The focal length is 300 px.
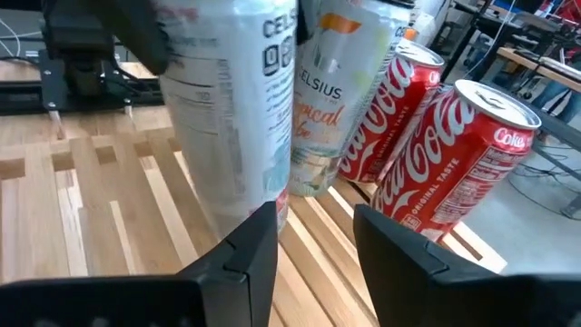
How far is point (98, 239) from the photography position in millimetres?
177

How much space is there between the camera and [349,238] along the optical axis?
0.231 m

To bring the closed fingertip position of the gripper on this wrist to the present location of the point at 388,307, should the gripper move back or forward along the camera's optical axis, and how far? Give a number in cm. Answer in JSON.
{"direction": "back", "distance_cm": 3.2}

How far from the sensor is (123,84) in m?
0.541

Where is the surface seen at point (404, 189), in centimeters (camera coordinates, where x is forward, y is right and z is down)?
(21.0, 7.7, 1.9)

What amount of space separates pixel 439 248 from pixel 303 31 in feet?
0.315

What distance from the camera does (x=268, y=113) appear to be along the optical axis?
11.4 cm

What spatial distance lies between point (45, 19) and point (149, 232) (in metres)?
0.399

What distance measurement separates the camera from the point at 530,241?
1918 millimetres

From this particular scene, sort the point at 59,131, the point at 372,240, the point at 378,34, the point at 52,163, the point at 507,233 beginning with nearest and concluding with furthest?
the point at 372,240 → the point at 378,34 → the point at 52,163 → the point at 59,131 → the point at 507,233

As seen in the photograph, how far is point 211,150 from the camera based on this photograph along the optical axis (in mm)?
118

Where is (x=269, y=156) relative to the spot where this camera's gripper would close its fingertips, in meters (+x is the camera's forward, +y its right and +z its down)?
(0.021, -0.022, -0.021)

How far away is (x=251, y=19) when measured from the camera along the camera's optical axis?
87 mm

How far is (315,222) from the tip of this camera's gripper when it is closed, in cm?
12.8

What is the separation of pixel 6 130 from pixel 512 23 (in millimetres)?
3413

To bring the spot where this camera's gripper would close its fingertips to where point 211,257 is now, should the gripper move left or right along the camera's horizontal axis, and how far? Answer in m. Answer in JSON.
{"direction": "left", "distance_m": 0.029}

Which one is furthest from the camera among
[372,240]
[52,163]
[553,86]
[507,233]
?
[553,86]

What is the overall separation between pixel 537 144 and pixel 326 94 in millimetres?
3430

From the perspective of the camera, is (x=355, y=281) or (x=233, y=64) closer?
(x=233, y=64)

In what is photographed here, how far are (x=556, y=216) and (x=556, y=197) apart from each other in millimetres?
303

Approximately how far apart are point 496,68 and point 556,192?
4.026ft

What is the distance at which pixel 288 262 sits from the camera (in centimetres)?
20.1

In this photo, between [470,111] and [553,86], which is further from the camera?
[553,86]

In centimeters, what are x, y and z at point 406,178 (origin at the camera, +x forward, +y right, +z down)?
(20.8, 7.8, 1.1)

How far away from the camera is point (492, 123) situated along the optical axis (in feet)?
0.539

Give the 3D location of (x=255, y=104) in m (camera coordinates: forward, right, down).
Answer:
(0.107, -0.015, -0.022)

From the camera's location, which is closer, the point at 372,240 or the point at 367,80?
the point at 372,240
